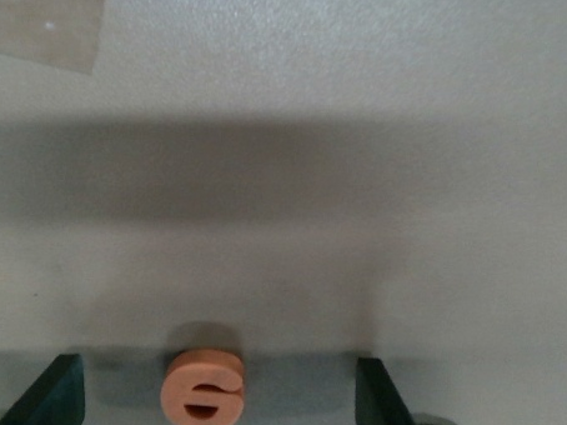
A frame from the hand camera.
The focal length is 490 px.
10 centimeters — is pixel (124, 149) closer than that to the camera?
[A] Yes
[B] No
[B]
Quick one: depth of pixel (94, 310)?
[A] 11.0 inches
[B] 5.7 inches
[B]
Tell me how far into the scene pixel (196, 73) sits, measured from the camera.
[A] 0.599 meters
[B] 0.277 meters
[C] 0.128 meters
[C]
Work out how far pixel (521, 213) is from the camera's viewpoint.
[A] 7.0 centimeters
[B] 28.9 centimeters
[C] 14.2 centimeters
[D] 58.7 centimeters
[C]
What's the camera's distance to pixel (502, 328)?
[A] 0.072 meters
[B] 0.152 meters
[B]
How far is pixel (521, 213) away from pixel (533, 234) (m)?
0.008 meters.
